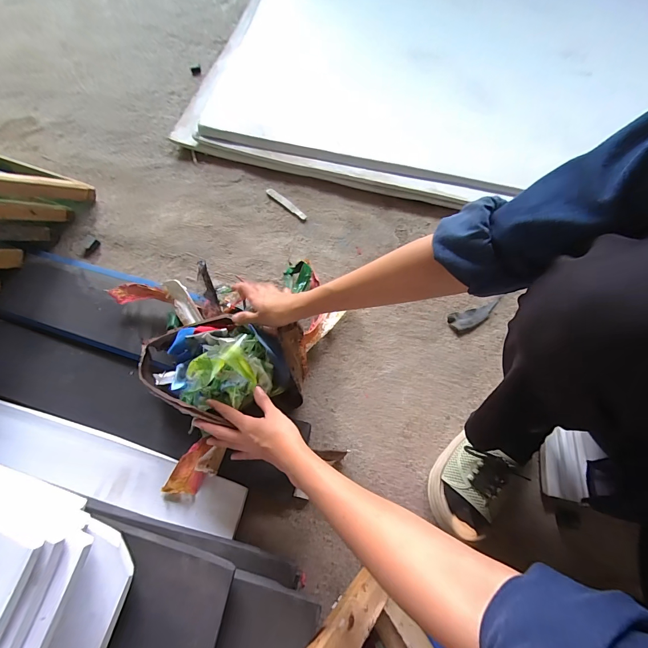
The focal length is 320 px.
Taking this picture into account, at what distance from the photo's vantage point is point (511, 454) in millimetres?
431

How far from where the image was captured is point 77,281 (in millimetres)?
613

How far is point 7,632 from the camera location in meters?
0.268

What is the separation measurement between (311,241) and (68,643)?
0.662m

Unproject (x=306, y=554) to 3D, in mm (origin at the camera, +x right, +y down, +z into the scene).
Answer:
(-27, 347, 476)

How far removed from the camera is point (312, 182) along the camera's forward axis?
705 millimetres

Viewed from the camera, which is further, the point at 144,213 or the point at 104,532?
the point at 144,213

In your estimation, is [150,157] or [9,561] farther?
[150,157]

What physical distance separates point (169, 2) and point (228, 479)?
1407 mm

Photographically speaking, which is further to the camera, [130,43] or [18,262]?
[130,43]

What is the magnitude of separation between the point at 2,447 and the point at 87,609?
311 mm

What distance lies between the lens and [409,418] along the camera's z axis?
1.776 ft

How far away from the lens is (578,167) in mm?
225

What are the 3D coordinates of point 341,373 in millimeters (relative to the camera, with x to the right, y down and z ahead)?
(32, 90, 573)

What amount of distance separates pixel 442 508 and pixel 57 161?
3.548 feet

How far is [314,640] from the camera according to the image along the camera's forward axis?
14.23 inches

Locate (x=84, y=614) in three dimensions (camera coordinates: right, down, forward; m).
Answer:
(-0.262, 0.317, 0.345)

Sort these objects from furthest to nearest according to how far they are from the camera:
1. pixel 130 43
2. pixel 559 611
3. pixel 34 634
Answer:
pixel 130 43
pixel 34 634
pixel 559 611

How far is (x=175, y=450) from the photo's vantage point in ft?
1.686

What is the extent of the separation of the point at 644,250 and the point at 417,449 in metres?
0.412

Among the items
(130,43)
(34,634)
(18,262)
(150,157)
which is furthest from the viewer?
(130,43)

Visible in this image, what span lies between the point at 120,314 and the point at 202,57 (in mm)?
782

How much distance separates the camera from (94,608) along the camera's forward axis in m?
0.345
